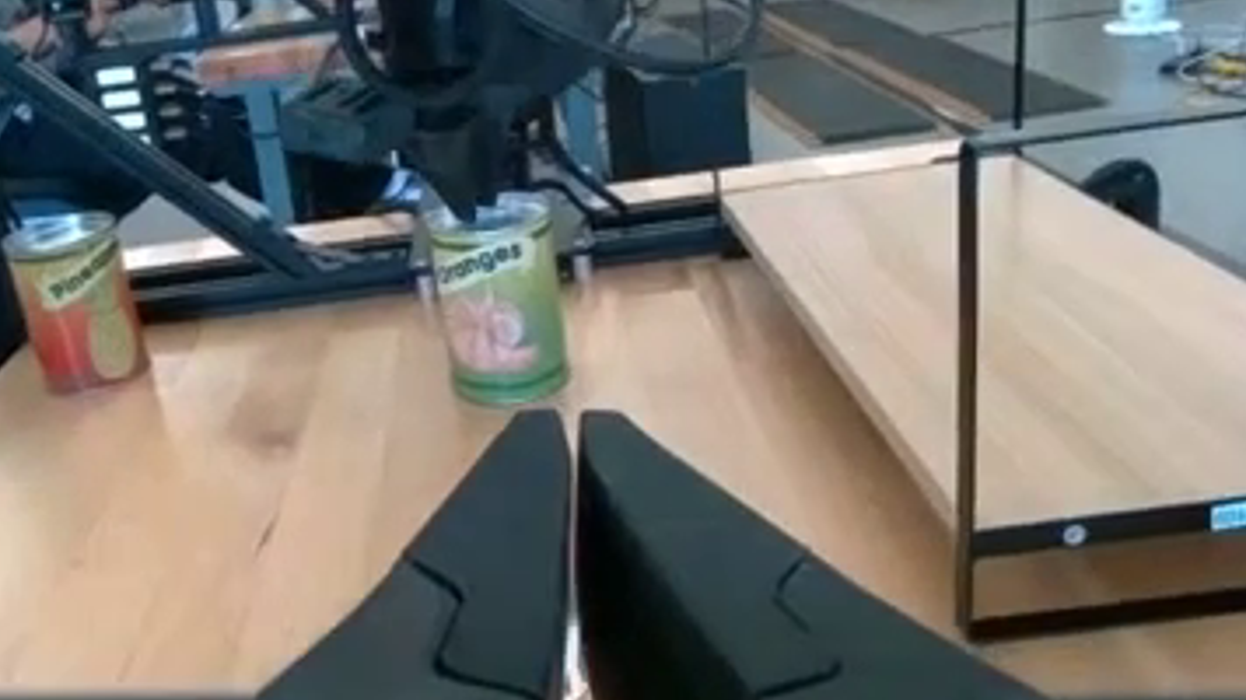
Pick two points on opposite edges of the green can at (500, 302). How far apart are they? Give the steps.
Actual size: about 6.2 cm
Opposite edges: (443, 312), (557, 293)
Size in pixels = sqrt((557 - 443)^2 + (312 - 293)^2) = 116 px
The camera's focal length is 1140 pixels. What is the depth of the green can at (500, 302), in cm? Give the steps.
Distance = focal length * actual size / size in pixels = 1140 * 6.2 / 116 = 60.9 cm
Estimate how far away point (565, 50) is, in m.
0.509
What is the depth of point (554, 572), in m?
0.071
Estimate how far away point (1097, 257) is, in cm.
57.8
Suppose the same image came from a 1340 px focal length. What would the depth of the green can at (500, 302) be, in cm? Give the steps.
Distance = focal length * actual size / size in pixels = 1340 * 6.2 / 116 = 71.6 cm
